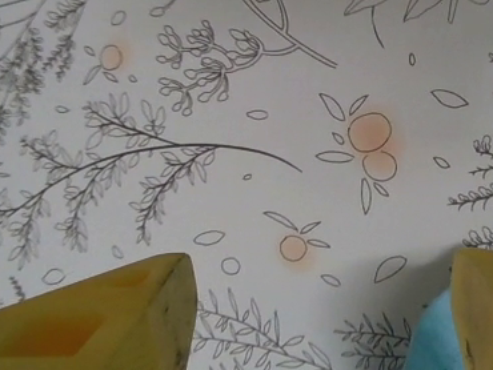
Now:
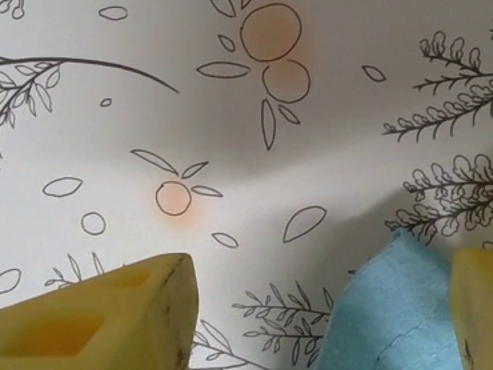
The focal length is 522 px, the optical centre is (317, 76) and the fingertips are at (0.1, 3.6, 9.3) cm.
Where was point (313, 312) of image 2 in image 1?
[395, 337]
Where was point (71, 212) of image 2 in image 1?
[214, 257]
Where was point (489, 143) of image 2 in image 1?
out of view
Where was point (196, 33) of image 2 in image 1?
[316, 131]
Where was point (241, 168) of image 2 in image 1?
[345, 227]
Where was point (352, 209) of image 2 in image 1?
[425, 259]
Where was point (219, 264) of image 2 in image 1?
[325, 298]
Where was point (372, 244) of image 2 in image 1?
[440, 284]
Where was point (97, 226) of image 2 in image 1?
[233, 268]
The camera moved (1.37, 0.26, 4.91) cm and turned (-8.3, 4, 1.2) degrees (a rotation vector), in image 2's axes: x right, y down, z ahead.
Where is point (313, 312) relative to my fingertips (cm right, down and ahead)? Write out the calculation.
Match in image 1: (395, 337)
Lens distortion: small
Corrected for the turn = (395, 337) rotated by (8.3, -4, -1.2) degrees = (359, 245)
Disparity in y = 245 - 312 = -67 px
Pixels from centre = 245 - 76 = 169 px
Depth = (focal length * move down - pixels from centre * move ahead) / disparity = (522 * 0.26 - 169 * 4.91) / (-67) = (135.72 - 829.79) / (-67) = -694.07 / (-67) = 10.4 cm
Right of the camera = (x - centre x) * depth / focal length = (313 - 317) * 10.4 / 522 = -0.1 cm
Down from the camera = (y - centre y) * depth / focal length = (312 - 76) * 10.4 / 522 = 4.7 cm
Offset = (right, down, depth) - fingertips = (-0.1, 4.7, 10.4) - (0.1, 3.6, 9.3) = (-0.2, 1.1, 1.1) cm
If I closed now, would that point be between the fingertips? maybe
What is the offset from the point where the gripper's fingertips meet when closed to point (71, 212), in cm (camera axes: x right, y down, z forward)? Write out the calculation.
Match in image 1: (214, 257)
Lens distortion: small
Corrected for the turn = (214, 257) rotated by (8.3, -4, -1.2) degrees = (183, 180)
Disparity in x = 183 - 71 = 112 px
Pixels from centre = 183 - 317 = -134 px
Depth = (focal length * move right - pixels from centre * move ahead) / disparity = (522 * 1.37 - (-134) * 4.91) / 112 = (715.14 - (-657.94)) / 112 = 1373.08 / 112 = 12.3 cm
Right of the camera = (x - centre x) * depth / focal length = (71 - 317) * 12.3 / 522 = -5.8 cm
Down from the camera = (y - centre y) * depth / focal length = (212 - 76) * 12.3 / 522 = 3.2 cm
Offset = (right, down, depth) - fingertips = (-5.8, 3.2, 12.3) - (0.1, 3.6, 9.3) = (-5.9, -0.4, 3.0) cm
If I closed now, would that point be between the fingertips? no
